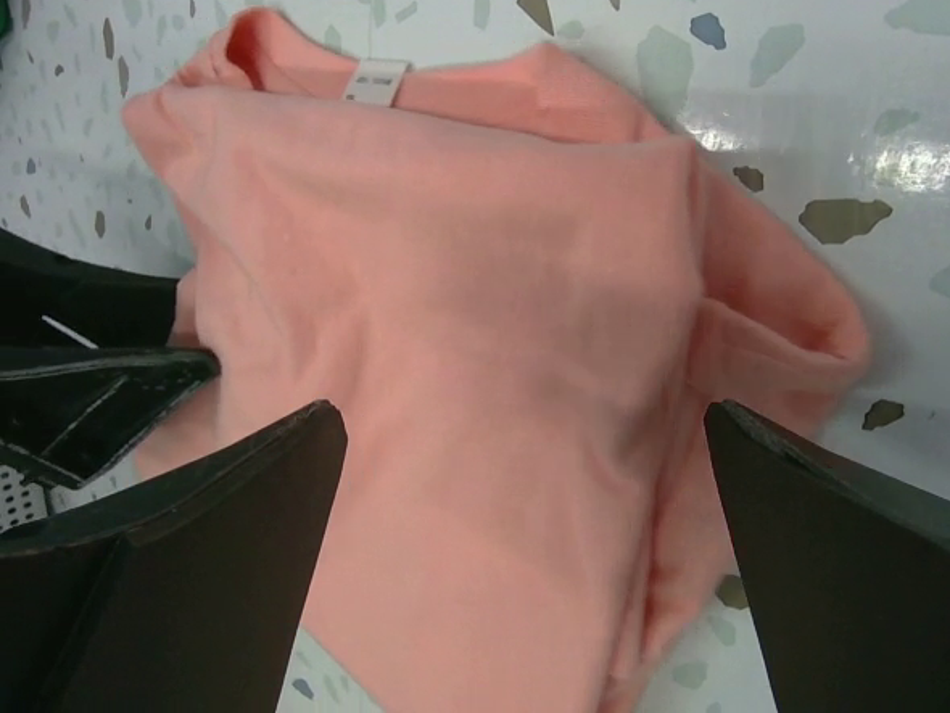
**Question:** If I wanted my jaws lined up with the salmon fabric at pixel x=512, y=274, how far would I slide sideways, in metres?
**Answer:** left 0.003

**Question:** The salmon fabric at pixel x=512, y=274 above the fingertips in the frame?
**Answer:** yes

